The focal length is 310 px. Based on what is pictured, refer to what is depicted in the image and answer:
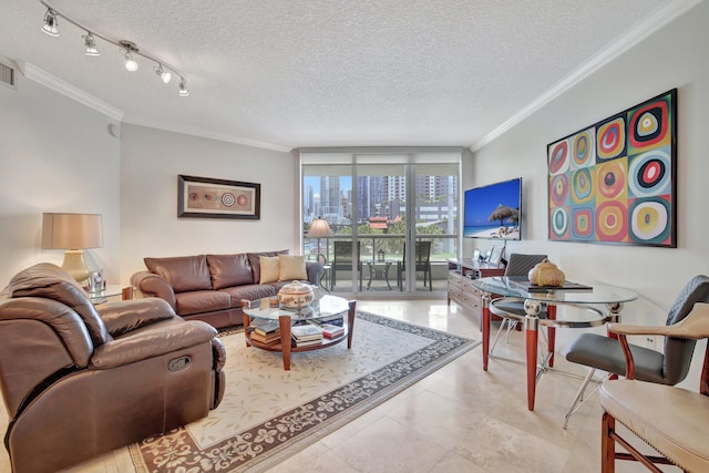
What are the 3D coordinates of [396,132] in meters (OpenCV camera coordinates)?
(0.59, -1.47, 4.36)

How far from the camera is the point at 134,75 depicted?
2793 mm

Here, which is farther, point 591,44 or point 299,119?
point 299,119

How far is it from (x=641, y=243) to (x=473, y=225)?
2.42 meters

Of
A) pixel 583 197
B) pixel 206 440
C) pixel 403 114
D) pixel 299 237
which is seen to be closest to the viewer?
pixel 206 440

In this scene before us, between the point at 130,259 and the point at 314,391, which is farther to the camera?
the point at 130,259

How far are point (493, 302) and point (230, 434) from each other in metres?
2.26

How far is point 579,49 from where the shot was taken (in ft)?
7.73

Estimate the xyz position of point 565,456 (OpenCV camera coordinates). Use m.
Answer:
(1.07, 1.12, 1.57)

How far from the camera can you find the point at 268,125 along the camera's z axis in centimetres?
411

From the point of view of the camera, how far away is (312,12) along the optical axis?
1.96 meters

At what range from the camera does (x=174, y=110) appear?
3.59 metres

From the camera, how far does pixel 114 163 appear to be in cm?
361

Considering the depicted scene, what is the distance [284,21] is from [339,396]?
2.57 metres

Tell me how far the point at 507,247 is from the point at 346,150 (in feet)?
9.32

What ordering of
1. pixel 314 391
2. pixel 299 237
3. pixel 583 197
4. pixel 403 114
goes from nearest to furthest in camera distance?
pixel 314 391
pixel 583 197
pixel 403 114
pixel 299 237

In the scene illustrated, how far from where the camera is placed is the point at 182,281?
3.64 metres

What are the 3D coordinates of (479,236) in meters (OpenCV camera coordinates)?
(1.76, 0.00, 4.37)

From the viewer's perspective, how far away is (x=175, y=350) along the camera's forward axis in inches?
67.3

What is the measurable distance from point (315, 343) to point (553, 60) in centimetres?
308

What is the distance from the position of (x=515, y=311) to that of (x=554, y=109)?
6.81 ft

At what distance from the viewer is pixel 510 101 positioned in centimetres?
332
